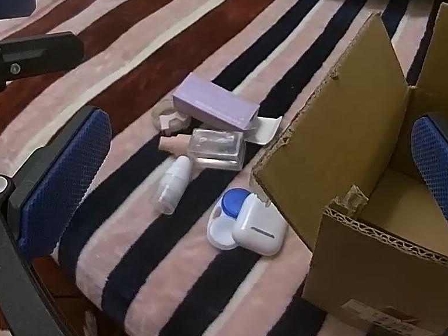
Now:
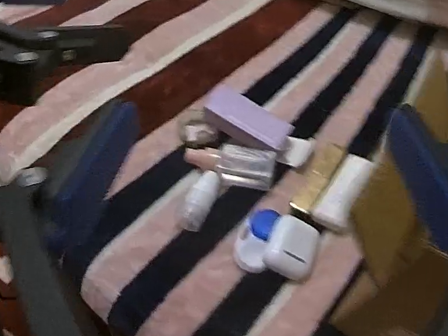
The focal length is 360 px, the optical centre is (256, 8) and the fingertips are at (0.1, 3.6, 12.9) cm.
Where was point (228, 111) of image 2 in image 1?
[197, 98]
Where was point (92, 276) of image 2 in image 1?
[82, 265]
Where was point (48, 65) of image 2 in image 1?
out of view
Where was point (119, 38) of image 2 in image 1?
[66, 45]
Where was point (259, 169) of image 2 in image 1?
[228, 150]
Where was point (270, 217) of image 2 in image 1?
[240, 195]
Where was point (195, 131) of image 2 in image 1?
[167, 120]
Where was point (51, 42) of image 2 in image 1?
out of view
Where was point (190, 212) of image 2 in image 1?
[164, 197]
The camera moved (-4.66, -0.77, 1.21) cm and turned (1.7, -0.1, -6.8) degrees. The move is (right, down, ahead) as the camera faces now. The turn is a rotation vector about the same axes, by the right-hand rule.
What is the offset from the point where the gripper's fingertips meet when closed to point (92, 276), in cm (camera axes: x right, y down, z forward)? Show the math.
In image 1: (82, 265)
Lens distortion: too large to triangulate
Depth by eye ≈ 21.6 cm
Right of the camera ≈ -13.8 cm
Down from the camera ≈ 22.6 cm
From the fingertips = (right, down, depth) - fingertips = (-13.8, 22.6, 21.6) - (0.1, 3.6, 12.9) = (-13.9, 19.0, 8.7) cm
Is that point where the fingertips would close? no
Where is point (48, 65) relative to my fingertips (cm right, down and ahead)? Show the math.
In image 1: out of view, so can't triangulate
Depth by eye ≈ 12.4 cm
Right of the camera ≈ -8.2 cm
Down from the camera ≈ 2.2 cm
From the fingertips = (right, down, depth) - fingertips = (-8.2, 2.2, 12.4) - (0.1, 3.6, 12.9) = (-8.3, -1.4, -0.5) cm
Is that point where the fingertips would close? no
